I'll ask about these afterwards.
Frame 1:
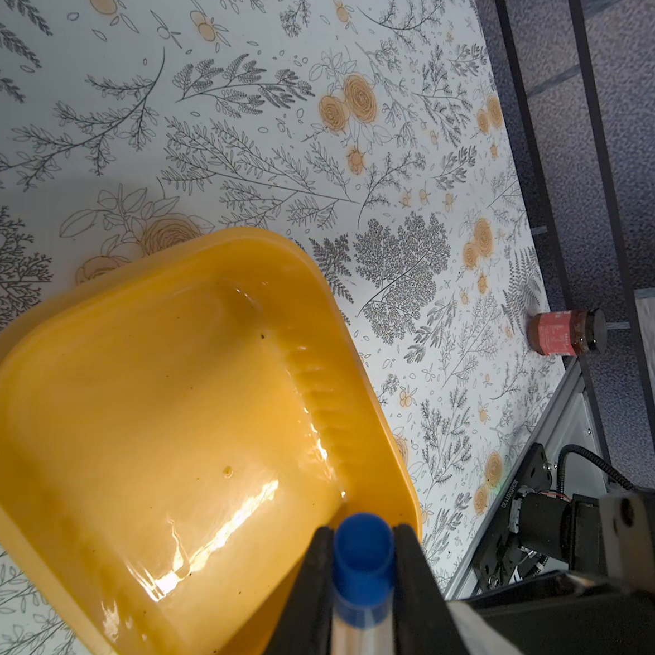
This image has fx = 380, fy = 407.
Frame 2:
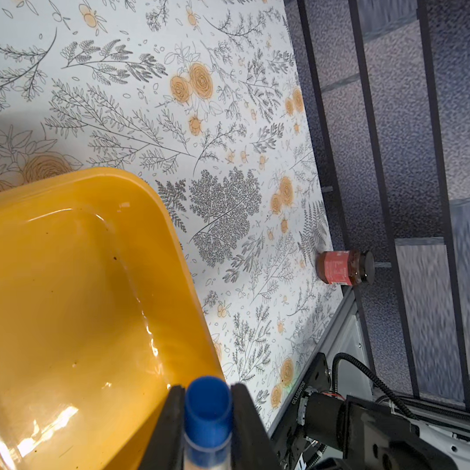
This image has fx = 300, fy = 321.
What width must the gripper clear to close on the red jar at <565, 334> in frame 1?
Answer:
2.2 inches
